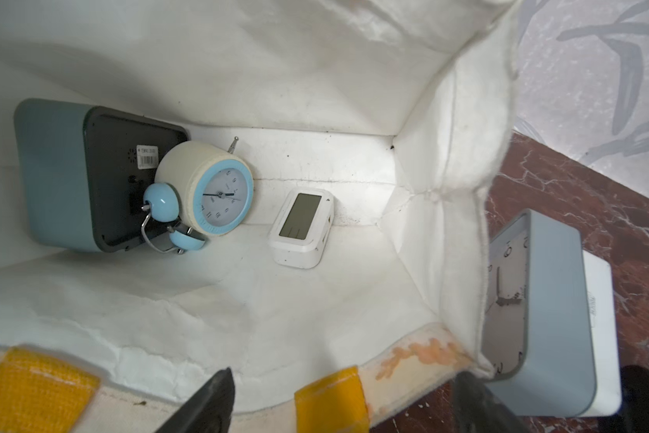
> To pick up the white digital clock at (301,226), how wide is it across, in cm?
Roughly 5.7 cm.
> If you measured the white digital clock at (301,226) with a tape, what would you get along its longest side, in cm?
Roughly 8.9 cm.
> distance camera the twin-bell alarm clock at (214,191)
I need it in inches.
Roughly 9.9 in.
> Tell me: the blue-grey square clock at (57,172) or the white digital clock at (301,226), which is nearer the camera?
The blue-grey square clock.
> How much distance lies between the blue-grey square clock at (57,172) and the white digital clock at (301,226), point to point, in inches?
Roughly 7.0 in.
